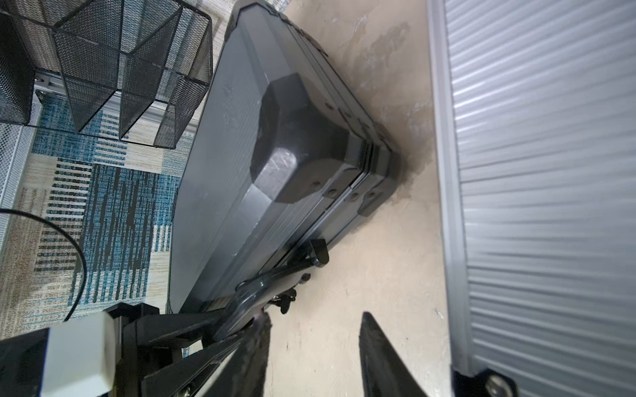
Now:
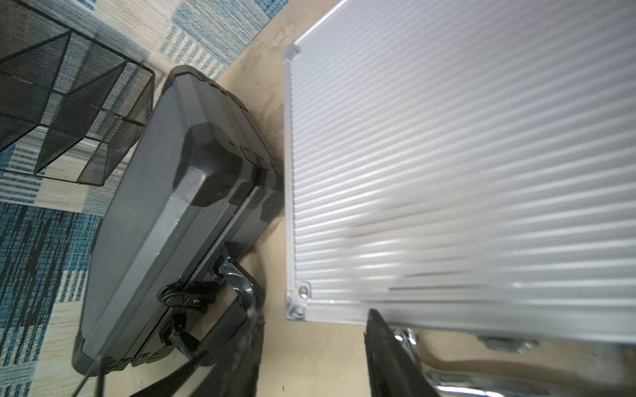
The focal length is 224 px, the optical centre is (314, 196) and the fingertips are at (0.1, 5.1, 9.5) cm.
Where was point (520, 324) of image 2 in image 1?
out of view
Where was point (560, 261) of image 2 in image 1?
out of view
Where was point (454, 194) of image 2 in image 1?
out of view
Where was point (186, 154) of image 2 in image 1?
[267, 126]
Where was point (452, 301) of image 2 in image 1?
out of view
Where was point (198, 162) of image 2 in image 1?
[287, 141]
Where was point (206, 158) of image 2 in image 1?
[298, 134]
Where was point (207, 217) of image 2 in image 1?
[293, 215]
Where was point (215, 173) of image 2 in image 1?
[311, 158]
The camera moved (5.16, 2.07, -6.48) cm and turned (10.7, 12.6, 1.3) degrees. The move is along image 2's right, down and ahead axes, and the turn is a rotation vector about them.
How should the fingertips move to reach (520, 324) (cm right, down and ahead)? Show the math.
In image 1: out of view, so can't triangulate
Estimated depth ≈ 8.0 cm
Right of the camera ≈ 7.4 cm
Down from the camera ≈ 4.2 cm
From the fingertips = (right, down, depth) − fingertips = (7.4, 4.2, 8.0) − (0.1, 5.1, 9.5) = (7.3, -0.9, -1.5) cm
Between the fingers? no
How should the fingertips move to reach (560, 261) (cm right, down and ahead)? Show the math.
In image 1: out of view, so can't triangulate
Estimated depth ≈ 7.6 cm
Right of the camera ≈ 8.5 cm
Down from the camera ≈ 2.1 cm
From the fingertips = (right, down, depth) − fingertips = (8.5, 2.1, 7.6) − (0.1, 5.1, 9.5) = (8.4, -3.0, -1.9) cm
Between the fingers? no
